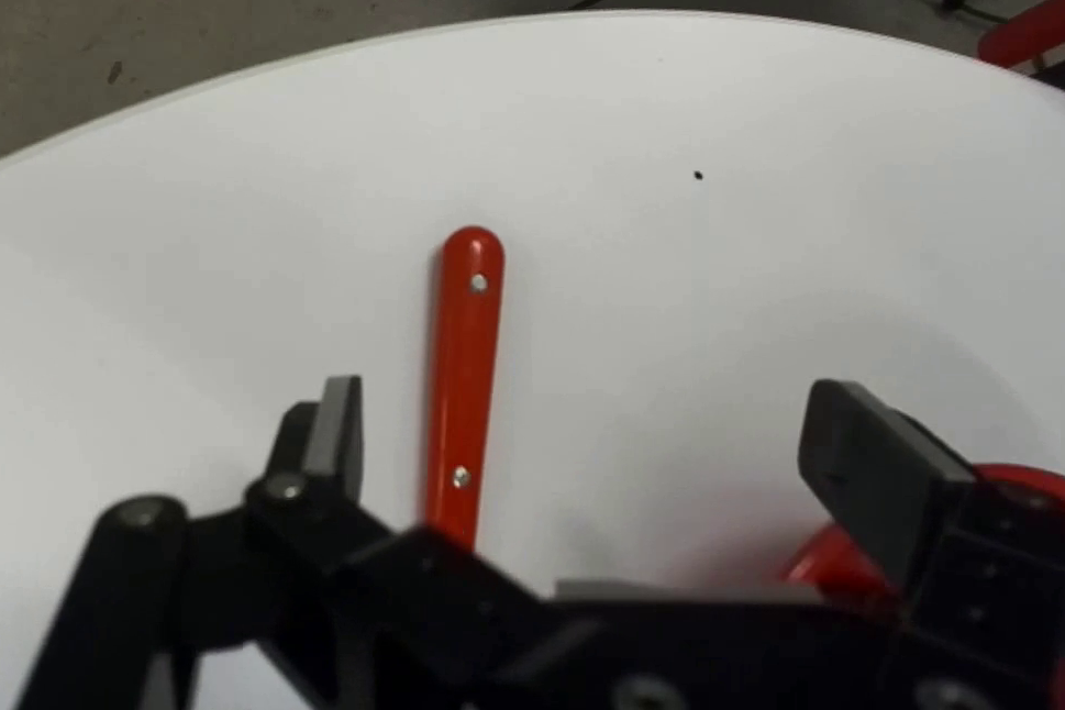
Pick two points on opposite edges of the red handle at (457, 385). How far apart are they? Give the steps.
Actual span ≈ 1.6 cm
Edge pixels: (432, 383), (492, 389)
Span in the image = √((492 − 432)² + (389 − 383)²) = 60 px
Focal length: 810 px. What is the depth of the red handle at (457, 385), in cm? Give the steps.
Distance from the camera = focal length × actual span ÷ span in the image = 810 × 1.6 ÷ 60 = 21.6 cm
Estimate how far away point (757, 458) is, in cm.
24.0
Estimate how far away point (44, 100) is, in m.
0.94
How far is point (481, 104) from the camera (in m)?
0.23
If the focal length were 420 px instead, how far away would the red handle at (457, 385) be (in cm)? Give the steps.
Distance from the camera = focal length × actual span ÷ span in the image = 420 × 1.6 ÷ 60 = 11.2 cm
